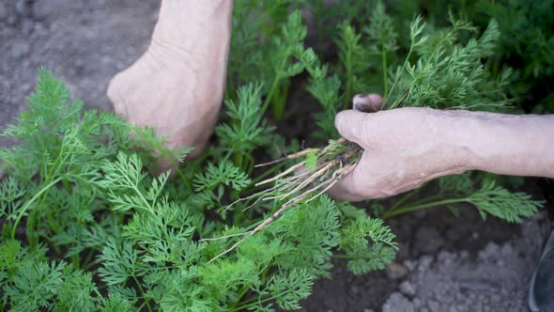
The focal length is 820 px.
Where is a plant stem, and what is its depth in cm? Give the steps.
Pixel: (421, 207)
Endpoints: (381, 215), (466, 198)
Size in pixels = √((466 − 381)² + (215 − 198)²) = 87 px
Actual size ≈ 7.0 cm
Depth = focal length × actual size ÷ size in pixels = 820 × 7.0 ÷ 87 = 66.0 cm
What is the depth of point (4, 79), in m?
0.673
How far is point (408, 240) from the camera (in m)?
0.674
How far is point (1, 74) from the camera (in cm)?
67.6
